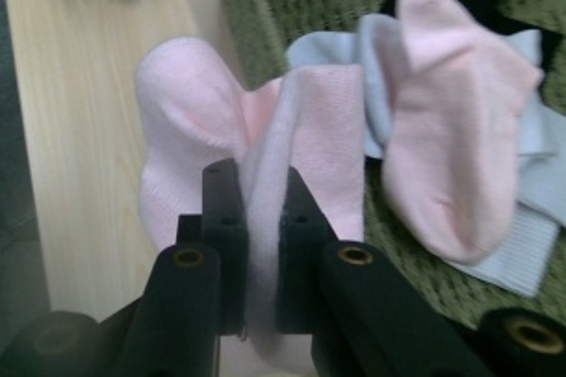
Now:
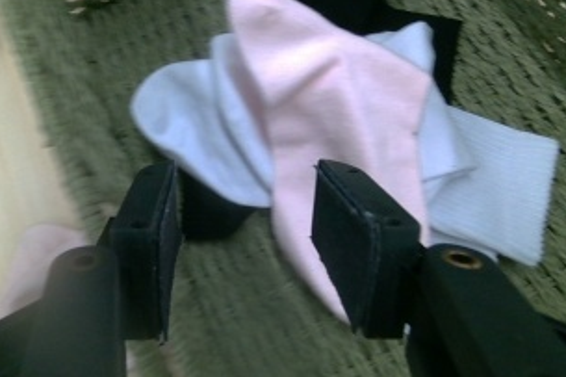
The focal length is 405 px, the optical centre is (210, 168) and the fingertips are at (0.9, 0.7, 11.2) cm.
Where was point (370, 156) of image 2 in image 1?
[483, 125]
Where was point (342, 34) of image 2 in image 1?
[479, 28]
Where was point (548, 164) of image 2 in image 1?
out of view
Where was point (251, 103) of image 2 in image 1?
[386, 72]
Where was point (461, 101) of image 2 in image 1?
[549, 102]
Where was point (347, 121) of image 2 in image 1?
[469, 96]
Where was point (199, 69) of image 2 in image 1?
[341, 40]
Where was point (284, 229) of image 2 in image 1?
[392, 177]
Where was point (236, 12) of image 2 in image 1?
out of view
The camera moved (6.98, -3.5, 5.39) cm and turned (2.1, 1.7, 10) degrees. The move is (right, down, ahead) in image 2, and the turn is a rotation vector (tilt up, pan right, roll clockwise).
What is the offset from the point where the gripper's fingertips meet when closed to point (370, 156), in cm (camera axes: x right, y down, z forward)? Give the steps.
Match in image 1: (483, 125)
Lens distortion: small
Without the rotation = (483, 125) rotated by (-2.1, -1.7, -10) degrees = (455, 96)
Disparity in x = 455 − 370 = 85 px
Pixels from centre = 455 − 210 = 245 px
Depth = (focal length × move right − pixels from centre × move ahead) ÷ disparity = (405 × 6.98 − 245 × 5.39) ÷ 85 = (2826.9 − 1320.55) ÷ 85 = 1506.35 ÷ 85 = 17.7 cm
Right of the camera = (x − centre x) × depth ÷ focal length = (370 − 210) × 17.7 ÷ 405 = 7.0 cm
Down from the camera = (y − centre y) × depth ÷ focal length = (156 − 168) × 17.7 ÷ 405 = -0.5 cm
From the fingertips = (right, down, depth) − fingertips = (7.0, -0.5, 17.7) − (0.9, 0.7, 11.2) = (6.1, -1.2, 6.5) cm
Between the fingers? no
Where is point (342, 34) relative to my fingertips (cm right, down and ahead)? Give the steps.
Match in image 1: (479, 28)
Lens distortion: small
Without the rotation = (479, 28) rotated by (-2.1, -1.7, -10) degrees = (433, 5)
Disparity in x = 433 − 342 = 91 px
Pixels from centre = 433 − 210 = 223 px
Depth = (focal length × move right − pixels from centre × move ahead) ÷ disparity = (405 × 6.98 − 223 × 5.39) ÷ 91 = (2826.9 − 1201.97) ÷ 91 = 1624.93 ÷ 91 = 17.9 cm
Right of the camera = (x − centre x) × depth ÷ focal length = (342 − 210) × 17.9 ÷ 405 = 5.8 cm
Down from the camera = (y − centre y) × depth ÷ focal length = (34 − 168) × 17.9 ÷ 405 = -5.9 cm
From the fingertips = (right, down, depth) − fingertips = (5.8, -5.9, 17.9) − (0.9, 0.7, 11.2) = (4.9, -6.6, 6.7) cm
Between the fingers? no
